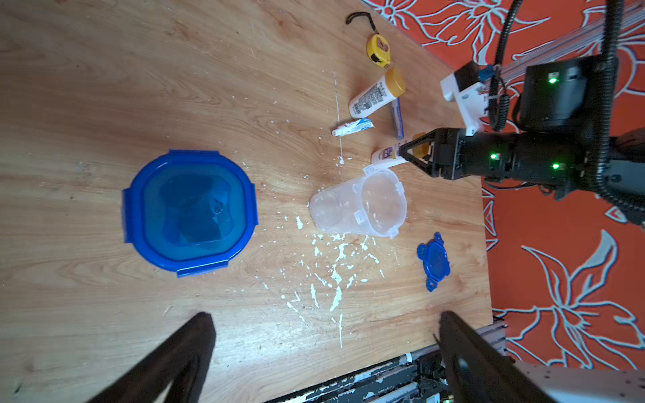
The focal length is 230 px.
Q1. Should the end effector go left or right so it's aligned with the toothpaste tube at (363, 123)?
A1. For the toothpaste tube at (363, 123), it's right.

Q2. How far must the end effector travel sideways and vertically to aim directly at the blue lid at (189, 197)? Measure in inches.
A2. Move 4.0 inches to the left and 0.4 inches up to align with the blue lid at (189, 197).

Q3. How far does the toothpaste tube at (363, 123) lie from the point of view of this shot? Measure in inches.
A3. Somewhere near 17.6 inches.

Q4. I want to know how far the blue lid at (189, 197) is from the camera. Measure in inches.
A4. 6.6 inches from the camera.

